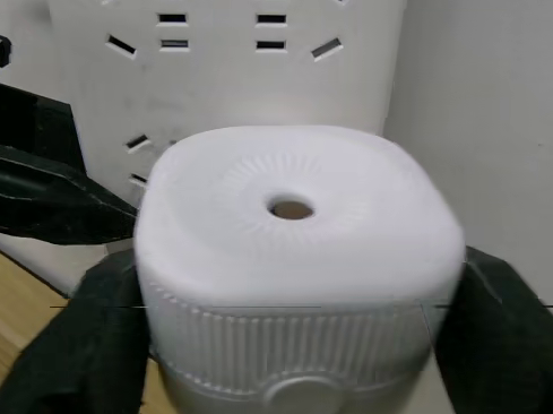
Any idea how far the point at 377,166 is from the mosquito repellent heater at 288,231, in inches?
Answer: 1.1 inches
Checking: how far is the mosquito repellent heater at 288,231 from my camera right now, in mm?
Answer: 74 millimetres
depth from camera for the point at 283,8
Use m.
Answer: 0.101 metres
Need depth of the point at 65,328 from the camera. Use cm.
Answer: 6.5 centimetres
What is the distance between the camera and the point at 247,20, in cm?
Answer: 10.2 centimetres
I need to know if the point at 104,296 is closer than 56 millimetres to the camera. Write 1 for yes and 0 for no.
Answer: 0
